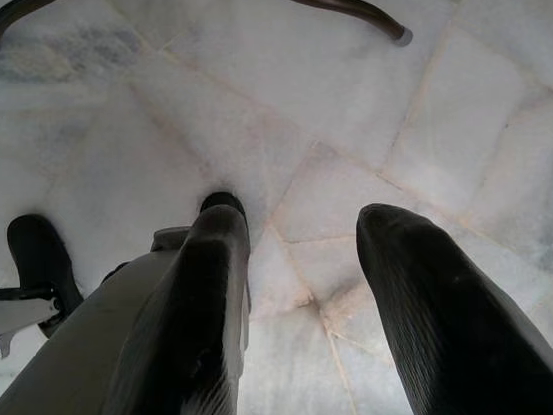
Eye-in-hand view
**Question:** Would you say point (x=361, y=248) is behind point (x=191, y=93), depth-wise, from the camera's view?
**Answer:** nope

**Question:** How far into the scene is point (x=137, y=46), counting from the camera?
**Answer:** Point (x=137, y=46) is at a depth of 607 mm.

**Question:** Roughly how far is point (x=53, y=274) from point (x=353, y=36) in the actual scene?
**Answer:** Between point (x=53, y=274) and point (x=353, y=36), the distance is 590 mm.

